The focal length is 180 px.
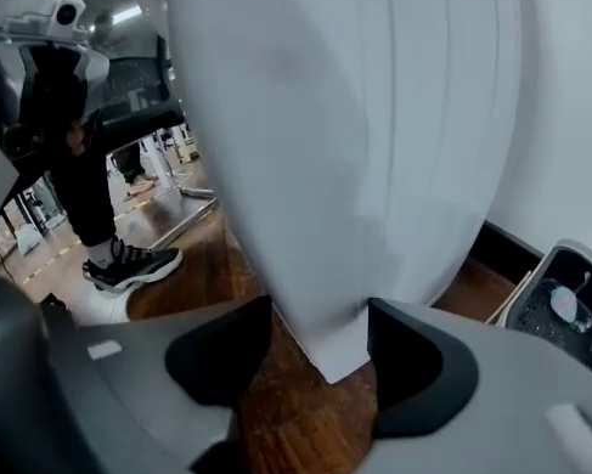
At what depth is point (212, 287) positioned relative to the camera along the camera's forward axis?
0.437 m

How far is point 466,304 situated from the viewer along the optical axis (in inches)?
9.78

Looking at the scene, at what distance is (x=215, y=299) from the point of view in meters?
0.408

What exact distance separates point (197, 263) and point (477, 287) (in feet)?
2.249

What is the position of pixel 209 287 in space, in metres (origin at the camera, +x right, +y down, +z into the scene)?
(-0.212, 0.126, 0.439)

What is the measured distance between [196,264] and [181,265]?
5.5 centimetres

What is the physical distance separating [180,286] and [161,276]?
0.088m

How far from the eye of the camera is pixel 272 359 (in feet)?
0.952

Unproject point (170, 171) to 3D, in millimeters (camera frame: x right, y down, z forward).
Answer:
(-736, -348, 934)

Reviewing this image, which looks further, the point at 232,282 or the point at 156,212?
the point at 156,212

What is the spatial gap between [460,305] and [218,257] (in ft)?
1.907

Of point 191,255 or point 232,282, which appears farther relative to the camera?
point 191,255

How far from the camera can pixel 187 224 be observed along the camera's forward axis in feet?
2.204

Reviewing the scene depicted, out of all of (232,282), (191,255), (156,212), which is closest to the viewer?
(232,282)

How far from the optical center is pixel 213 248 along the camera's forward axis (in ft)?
1.802

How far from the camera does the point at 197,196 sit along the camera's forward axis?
2.949 feet

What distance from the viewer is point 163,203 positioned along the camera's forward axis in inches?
37.95

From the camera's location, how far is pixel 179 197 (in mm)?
965

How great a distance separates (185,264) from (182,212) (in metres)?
0.386

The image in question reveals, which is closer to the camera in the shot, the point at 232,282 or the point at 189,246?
the point at 232,282

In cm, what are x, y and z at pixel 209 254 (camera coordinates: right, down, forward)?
(-25.5, 5.6, 53.2)

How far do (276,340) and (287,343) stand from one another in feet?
0.069

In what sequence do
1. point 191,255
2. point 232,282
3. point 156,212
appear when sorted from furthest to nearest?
1. point 156,212
2. point 191,255
3. point 232,282
